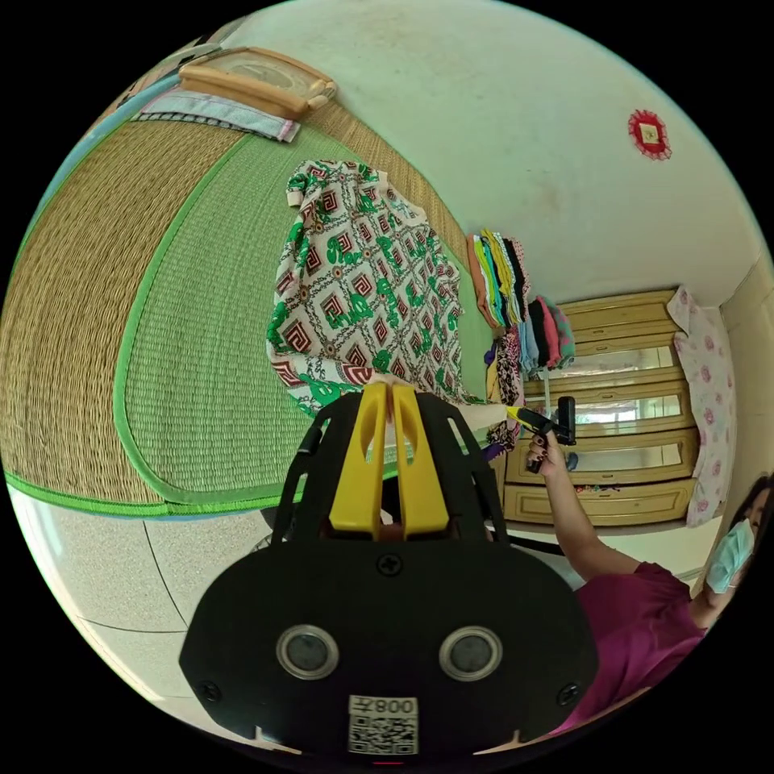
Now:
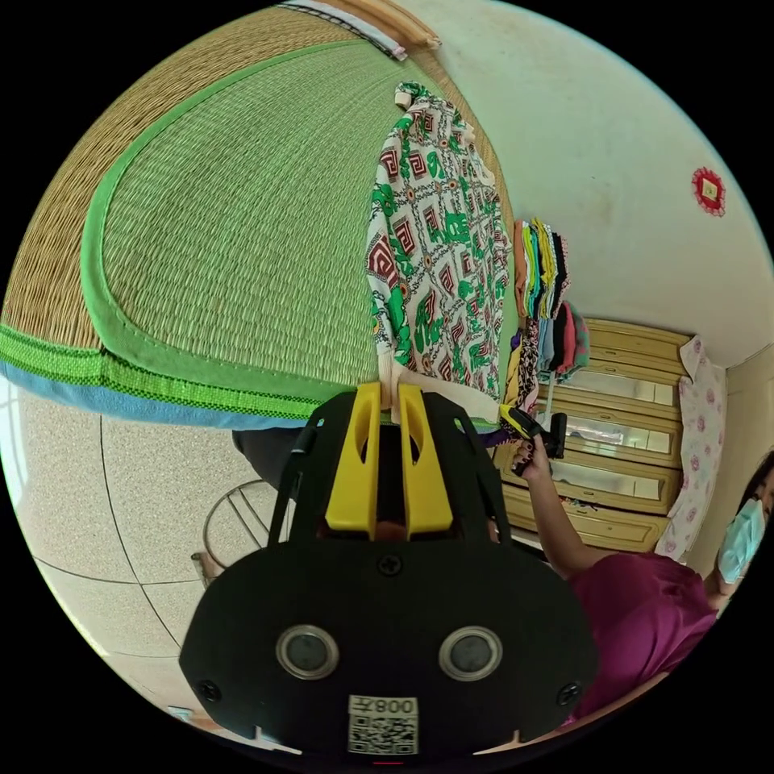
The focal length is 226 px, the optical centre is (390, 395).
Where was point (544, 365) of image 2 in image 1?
[533, 363]
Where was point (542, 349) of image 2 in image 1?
[526, 350]
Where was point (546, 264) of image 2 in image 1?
[502, 274]
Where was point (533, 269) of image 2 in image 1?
[491, 283]
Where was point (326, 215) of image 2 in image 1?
[249, 374]
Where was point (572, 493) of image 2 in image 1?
[591, 480]
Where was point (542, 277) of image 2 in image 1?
[500, 289]
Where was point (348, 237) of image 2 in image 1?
[270, 380]
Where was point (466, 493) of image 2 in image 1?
on the gripper
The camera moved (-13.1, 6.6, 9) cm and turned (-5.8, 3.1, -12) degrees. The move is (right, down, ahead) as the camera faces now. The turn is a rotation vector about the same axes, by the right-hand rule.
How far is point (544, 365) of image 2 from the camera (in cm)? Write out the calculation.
Same point in image 1: (533, 363)
Lens distortion: too large to triangulate
Estimated depth ≈ 160.5 cm
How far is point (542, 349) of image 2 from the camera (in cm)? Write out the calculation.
Same point in image 1: (526, 350)
Lens distortion: too large to triangulate
Estimated depth ≈ 147.1 cm
